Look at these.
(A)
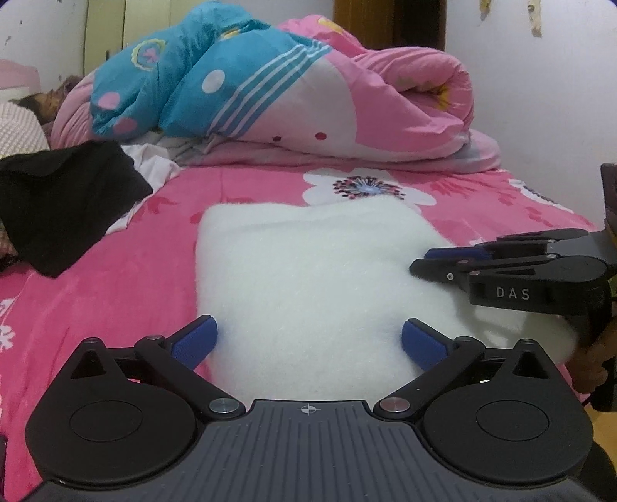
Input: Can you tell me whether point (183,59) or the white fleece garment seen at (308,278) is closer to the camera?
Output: the white fleece garment seen at (308,278)
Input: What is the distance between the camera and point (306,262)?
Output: 0.200 m
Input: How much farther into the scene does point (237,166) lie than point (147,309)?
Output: 0.372 m
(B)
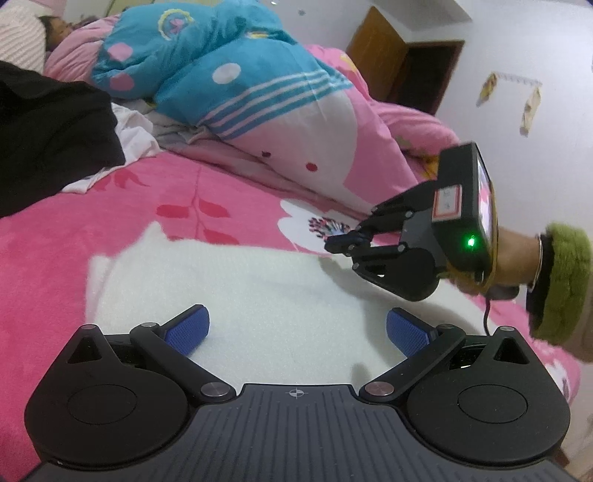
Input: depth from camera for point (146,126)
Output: 0.437 m
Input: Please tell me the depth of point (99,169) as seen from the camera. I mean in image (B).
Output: 0.309 m
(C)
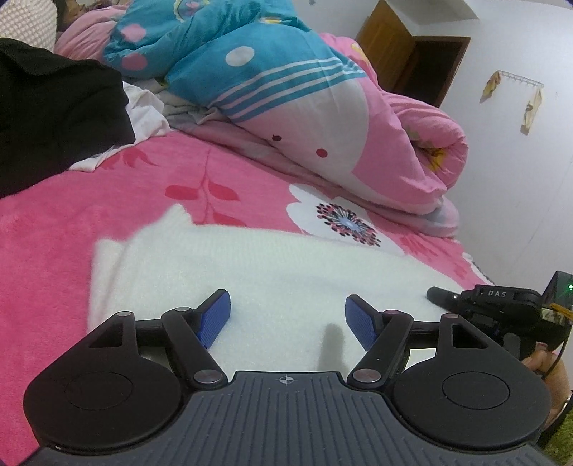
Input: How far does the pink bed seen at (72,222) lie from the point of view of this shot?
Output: 0.169 m
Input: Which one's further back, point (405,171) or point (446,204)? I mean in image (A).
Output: point (405,171)
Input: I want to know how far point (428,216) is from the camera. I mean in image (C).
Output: 0.678 m
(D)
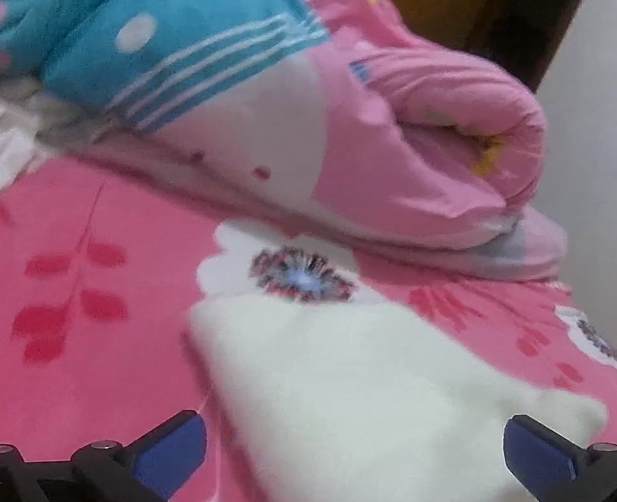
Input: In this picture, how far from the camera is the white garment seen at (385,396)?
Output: 0.315 m
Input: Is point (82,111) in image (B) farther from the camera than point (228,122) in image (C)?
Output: no
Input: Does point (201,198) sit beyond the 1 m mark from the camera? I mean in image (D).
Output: no
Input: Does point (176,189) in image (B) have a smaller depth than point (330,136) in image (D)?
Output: yes
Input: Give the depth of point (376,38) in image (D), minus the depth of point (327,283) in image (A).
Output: 0.593 m
